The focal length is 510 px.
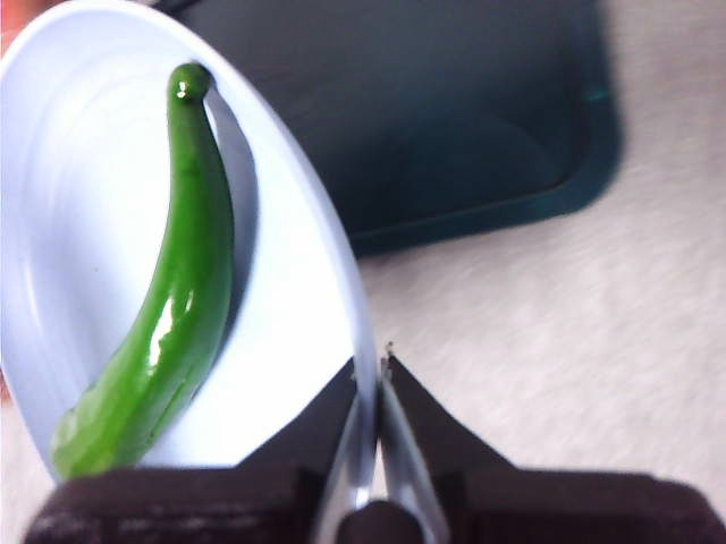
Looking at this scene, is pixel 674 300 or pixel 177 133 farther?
pixel 674 300

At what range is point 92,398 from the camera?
172 mm

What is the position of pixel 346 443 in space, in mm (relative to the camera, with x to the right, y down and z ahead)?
(-5, 31, 93)

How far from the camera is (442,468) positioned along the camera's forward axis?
0.078 meters

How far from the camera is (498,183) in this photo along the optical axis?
20.5cm

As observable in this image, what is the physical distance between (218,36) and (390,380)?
0.243 meters

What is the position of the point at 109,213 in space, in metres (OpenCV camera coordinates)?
(-0.096, -0.021, 0.188)

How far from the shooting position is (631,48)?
17.8 cm

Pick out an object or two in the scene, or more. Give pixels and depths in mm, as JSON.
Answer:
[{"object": "pepper", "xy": [170, 306], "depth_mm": 149}]

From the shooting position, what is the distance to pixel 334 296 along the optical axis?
5.29 inches

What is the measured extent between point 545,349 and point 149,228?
0.156 m

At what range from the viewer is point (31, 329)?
0.207 metres

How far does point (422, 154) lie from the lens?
22.1 centimetres

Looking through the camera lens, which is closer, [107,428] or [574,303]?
[107,428]

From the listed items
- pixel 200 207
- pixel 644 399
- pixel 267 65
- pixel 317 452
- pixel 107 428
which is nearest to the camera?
pixel 317 452

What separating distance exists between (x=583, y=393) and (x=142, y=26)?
0.195 m

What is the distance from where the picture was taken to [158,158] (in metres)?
0.168
